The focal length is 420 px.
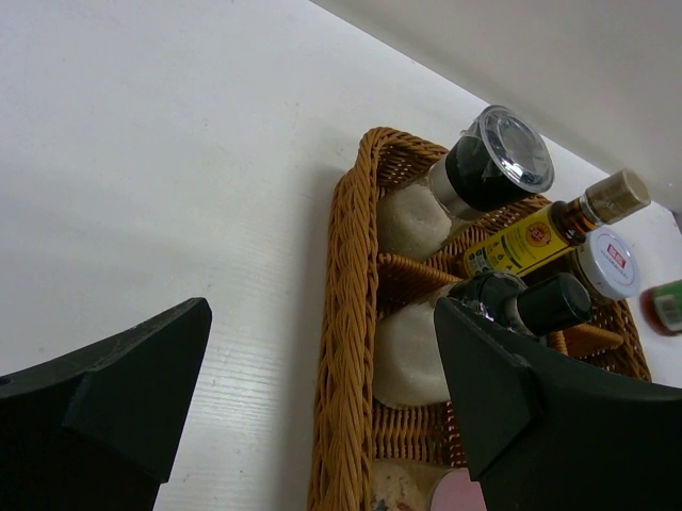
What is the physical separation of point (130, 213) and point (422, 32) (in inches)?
17.45

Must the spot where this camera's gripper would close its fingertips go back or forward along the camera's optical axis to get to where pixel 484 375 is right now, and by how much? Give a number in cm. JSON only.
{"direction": "back", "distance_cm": 5.0}

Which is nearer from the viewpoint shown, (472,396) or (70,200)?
(472,396)

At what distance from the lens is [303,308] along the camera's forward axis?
0.294 metres

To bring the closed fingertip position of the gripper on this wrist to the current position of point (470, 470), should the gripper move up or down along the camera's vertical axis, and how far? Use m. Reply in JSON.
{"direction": "down", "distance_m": 0.039}

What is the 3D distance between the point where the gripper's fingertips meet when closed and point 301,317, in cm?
14.3

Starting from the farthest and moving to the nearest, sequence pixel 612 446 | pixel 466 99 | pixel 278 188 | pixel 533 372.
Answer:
1. pixel 466 99
2. pixel 278 188
3. pixel 533 372
4. pixel 612 446

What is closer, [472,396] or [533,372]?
[533,372]

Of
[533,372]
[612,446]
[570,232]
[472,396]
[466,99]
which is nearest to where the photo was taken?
[612,446]

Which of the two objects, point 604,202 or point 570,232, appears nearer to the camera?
point 604,202

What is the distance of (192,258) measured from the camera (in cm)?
27.0

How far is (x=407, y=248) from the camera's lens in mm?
318

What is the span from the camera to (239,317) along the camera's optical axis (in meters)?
0.269

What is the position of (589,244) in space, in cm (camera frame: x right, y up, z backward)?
(20.0, 1.3, -32.1)

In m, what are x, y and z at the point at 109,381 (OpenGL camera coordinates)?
(-0.047, -0.025, -0.086)

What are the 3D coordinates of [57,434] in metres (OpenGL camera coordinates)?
(-0.047, -0.030, -0.070)

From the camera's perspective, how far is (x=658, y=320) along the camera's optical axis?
0.522 meters

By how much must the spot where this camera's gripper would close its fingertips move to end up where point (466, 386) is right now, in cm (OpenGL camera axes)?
(4.1, -1.8, 3.7)

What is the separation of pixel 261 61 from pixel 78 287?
26.4 centimetres

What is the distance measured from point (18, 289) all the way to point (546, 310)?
266 millimetres

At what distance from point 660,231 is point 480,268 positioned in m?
0.528

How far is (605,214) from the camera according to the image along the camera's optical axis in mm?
269

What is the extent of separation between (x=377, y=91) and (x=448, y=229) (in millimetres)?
225

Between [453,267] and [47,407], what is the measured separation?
345 mm

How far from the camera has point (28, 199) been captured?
0.780ft

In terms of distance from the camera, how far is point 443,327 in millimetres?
136

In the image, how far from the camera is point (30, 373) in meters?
0.083
